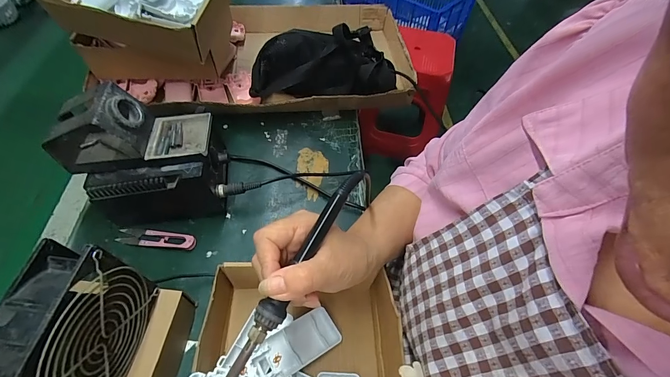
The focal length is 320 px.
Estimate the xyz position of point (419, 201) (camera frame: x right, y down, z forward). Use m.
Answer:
(0.098, 0.015, 0.370)

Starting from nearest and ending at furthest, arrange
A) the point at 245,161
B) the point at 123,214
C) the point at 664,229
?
the point at 664,229 < the point at 123,214 < the point at 245,161

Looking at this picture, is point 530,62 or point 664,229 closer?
point 664,229

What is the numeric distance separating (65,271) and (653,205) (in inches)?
13.16

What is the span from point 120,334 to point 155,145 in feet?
0.688

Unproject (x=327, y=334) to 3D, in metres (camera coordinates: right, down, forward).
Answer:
(-0.009, 0.163, 0.355)

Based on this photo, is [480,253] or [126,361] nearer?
[480,253]

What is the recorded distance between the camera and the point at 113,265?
264mm

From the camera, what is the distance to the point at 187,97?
0.590 metres

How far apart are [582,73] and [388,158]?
1.204 meters

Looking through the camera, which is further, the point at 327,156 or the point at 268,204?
the point at 327,156

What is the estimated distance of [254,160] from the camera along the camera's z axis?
1.658 ft

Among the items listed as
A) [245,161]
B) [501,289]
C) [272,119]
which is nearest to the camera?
[501,289]

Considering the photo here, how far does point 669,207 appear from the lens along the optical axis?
83mm

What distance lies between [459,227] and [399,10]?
1639 millimetres

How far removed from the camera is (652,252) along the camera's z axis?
85 mm

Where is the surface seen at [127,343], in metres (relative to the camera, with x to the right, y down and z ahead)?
(-0.186, 0.139, 0.287)

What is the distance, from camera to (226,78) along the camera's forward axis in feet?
1.975

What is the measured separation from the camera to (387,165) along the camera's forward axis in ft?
4.704

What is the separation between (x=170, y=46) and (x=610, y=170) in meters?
0.517

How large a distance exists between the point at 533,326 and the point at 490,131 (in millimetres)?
142

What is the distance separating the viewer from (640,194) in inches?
3.63

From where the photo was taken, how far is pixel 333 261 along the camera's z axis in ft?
0.838
